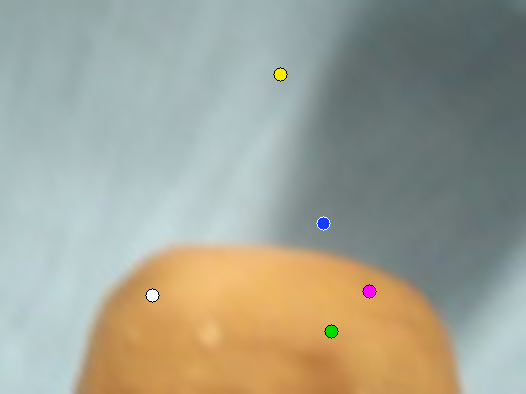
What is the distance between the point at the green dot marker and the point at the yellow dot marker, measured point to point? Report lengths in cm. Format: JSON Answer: {"result_cm": 10.8}
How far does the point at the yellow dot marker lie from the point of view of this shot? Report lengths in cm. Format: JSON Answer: {"result_cm": 20.0}
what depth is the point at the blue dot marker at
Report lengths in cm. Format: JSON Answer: {"result_cm": 20.8}
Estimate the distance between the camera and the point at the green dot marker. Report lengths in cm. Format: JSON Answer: {"result_cm": 10.1}
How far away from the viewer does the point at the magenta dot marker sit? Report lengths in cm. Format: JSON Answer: {"result_cm": 10.7}
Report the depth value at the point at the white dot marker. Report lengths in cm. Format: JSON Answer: {"result_cm": 10.8}
